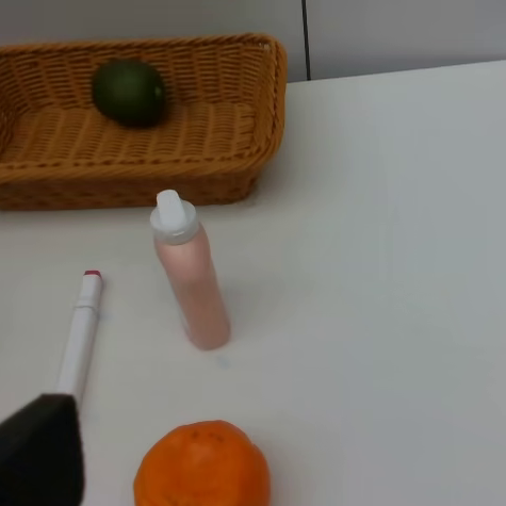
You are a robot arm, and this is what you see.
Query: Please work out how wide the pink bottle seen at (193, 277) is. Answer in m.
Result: 0.028
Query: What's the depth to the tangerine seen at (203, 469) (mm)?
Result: 338
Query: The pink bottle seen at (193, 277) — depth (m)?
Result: 0.378
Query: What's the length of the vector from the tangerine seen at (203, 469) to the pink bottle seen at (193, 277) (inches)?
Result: 4.2
